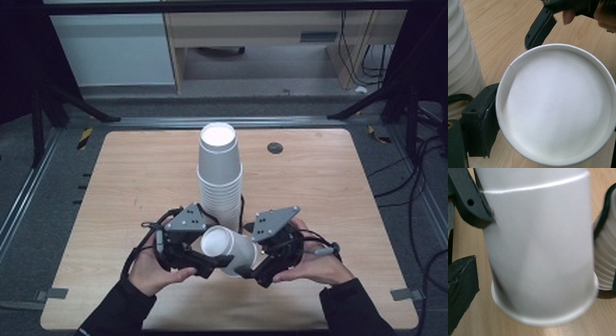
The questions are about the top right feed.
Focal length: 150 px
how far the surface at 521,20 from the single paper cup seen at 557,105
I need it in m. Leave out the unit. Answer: 0.387
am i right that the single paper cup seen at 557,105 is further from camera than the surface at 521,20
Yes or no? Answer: No
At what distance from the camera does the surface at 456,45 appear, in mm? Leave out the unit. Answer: 113
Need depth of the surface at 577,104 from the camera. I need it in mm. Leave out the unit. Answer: 75
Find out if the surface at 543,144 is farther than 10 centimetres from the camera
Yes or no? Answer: No
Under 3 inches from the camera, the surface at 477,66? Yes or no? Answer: No
